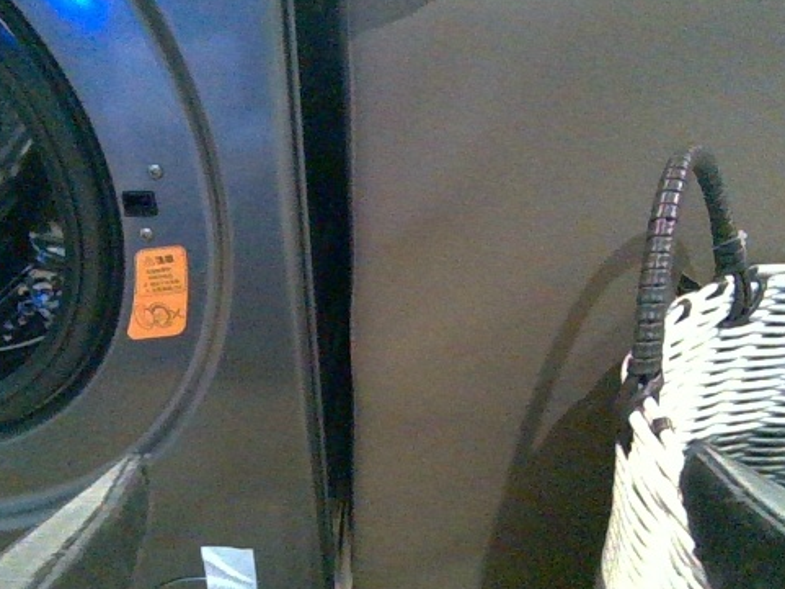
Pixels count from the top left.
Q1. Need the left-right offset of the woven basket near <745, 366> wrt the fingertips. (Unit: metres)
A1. For the woven basket near <745, 366>: 0.224 metres to the right.

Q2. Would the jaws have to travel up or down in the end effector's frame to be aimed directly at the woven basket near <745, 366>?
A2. For pointing at the woven basket near <745, 366>, the required vertical shift in the end effector's frame is down.

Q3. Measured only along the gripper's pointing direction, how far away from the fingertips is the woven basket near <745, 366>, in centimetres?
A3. The woven basket near <745, 366> is 23.6 centimetres ahead.

